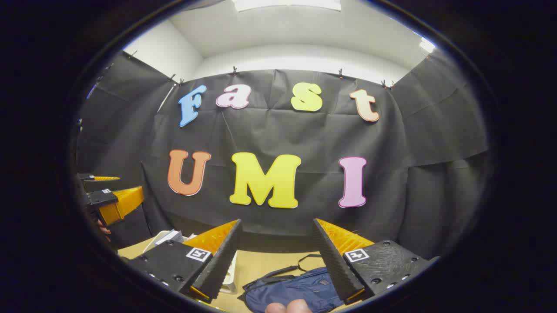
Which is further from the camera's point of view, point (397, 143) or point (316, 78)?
point (316, 78)

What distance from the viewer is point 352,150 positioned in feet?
2.297

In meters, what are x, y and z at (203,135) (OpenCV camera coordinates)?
(-0.436, -0.235, 0.770)

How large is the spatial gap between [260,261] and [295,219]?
13.93 inches

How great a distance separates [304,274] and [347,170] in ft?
2.153

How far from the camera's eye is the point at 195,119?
2.552 feet

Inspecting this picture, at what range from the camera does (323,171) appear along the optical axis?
2.311ft

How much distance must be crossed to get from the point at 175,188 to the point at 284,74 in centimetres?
109.8

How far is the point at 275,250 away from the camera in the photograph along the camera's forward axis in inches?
27.72

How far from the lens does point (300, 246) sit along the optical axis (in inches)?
27.41

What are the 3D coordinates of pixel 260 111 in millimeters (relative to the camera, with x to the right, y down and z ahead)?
(-86, -387, 764)

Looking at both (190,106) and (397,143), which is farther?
(190,106)

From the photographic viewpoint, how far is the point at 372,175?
0.679 m

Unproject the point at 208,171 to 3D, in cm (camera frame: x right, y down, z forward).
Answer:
(-37.7, 0.6, 74.9)

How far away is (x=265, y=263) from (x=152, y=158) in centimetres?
100.6

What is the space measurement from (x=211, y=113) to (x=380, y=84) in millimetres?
1300

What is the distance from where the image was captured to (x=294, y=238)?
0.689m

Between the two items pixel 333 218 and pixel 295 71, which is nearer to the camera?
pixel 333 218

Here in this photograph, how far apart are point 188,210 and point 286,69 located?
4.106 ft

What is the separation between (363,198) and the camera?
658 mm

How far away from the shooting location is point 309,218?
68.8cm
